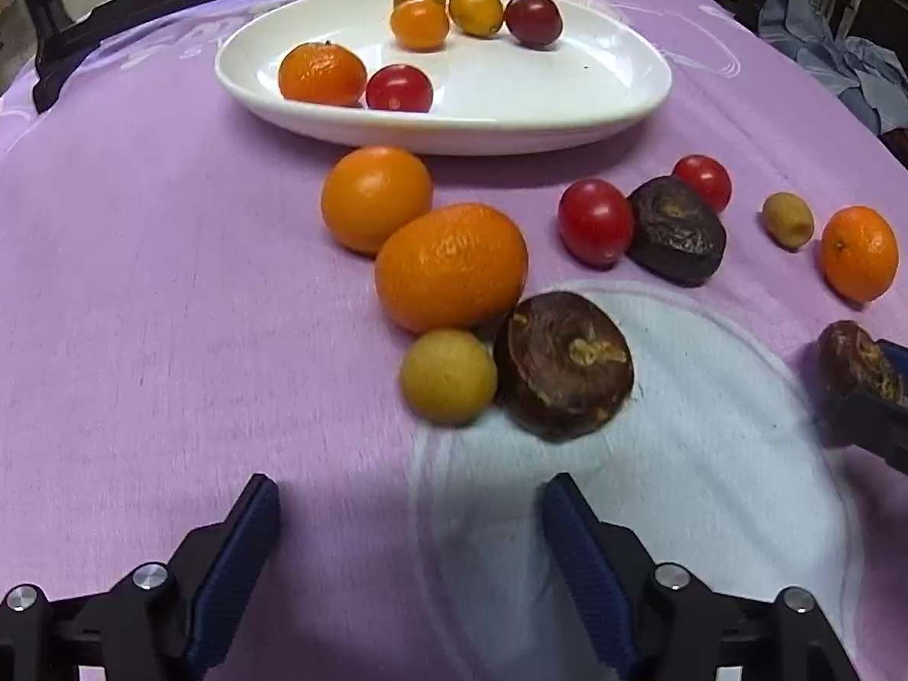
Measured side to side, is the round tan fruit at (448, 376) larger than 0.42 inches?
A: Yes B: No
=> A
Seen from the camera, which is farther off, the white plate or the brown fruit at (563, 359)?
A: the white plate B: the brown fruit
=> A
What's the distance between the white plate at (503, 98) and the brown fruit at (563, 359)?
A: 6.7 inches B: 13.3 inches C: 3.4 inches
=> A
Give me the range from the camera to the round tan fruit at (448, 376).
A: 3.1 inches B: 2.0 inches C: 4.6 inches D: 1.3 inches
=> C
